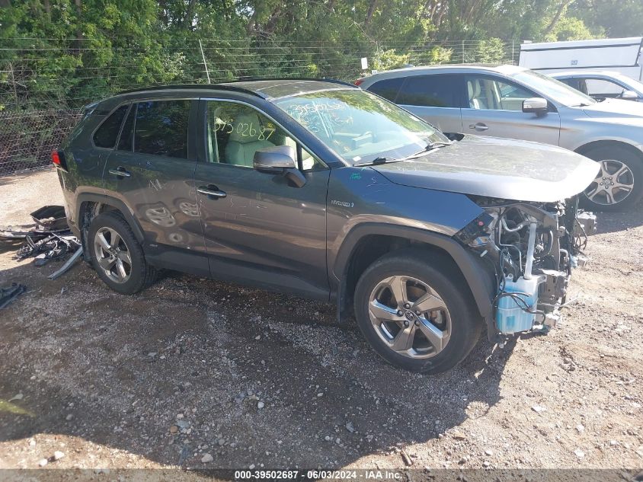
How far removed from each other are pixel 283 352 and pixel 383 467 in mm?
1260

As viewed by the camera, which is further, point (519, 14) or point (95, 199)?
point (519, 14)

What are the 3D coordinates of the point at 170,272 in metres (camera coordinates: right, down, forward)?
(-1.51, 0.32, 5.09)

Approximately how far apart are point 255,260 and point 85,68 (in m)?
9.25

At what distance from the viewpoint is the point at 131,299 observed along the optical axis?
185 inches

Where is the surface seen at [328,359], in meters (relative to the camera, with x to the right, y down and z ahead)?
(0.05, 0.84, 3.60)

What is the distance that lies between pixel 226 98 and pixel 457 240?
2.10 metres

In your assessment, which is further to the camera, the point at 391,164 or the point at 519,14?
the point at 519,14

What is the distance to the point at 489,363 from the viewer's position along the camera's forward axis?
3.45m

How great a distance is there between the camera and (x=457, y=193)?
3015mm

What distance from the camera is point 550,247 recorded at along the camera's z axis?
330 centimetres

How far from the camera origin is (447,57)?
21.8 meters

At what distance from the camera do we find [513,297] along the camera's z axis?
2.96 m

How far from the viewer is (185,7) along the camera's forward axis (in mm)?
13276

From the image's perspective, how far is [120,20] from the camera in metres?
11.1

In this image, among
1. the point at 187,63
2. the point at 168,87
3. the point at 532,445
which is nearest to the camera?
the point at 532,445

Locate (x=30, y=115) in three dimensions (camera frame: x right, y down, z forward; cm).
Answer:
(-586, -253, 1028)

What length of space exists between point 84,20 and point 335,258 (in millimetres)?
10140

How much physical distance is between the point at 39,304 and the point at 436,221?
3765 millimetres

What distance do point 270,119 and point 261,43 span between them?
41.0ft

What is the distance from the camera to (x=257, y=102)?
3.75 meters

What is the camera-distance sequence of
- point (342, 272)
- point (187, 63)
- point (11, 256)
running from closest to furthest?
point (342, 272)
point (11, 256)
point (187, 63)

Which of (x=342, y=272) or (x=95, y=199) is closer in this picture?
(x=342, y=272)
